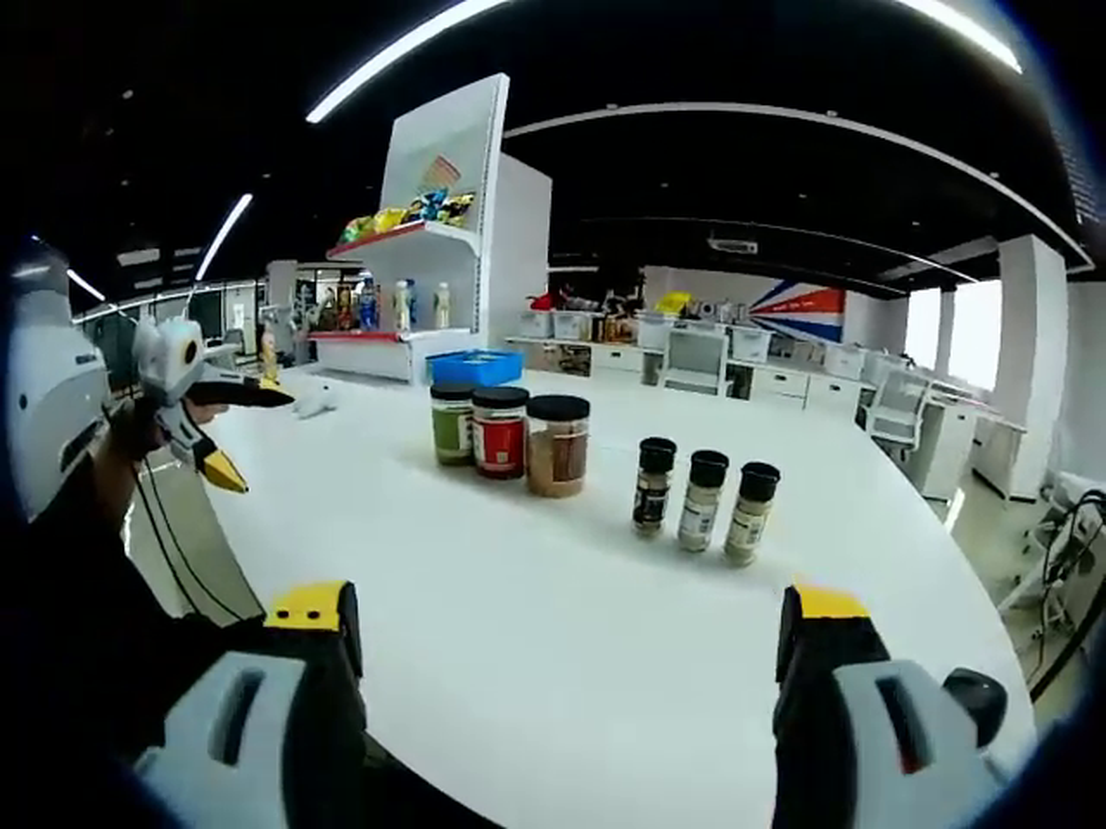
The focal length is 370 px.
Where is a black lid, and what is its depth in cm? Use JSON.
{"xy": [546, 406], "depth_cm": 46.7}
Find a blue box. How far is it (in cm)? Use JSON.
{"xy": [467, 367], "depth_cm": 104.2}
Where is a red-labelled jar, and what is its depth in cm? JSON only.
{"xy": [496, 405], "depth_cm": 48.8}
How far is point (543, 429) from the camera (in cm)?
45.5
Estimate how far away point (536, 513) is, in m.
0.439
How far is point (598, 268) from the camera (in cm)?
664.6
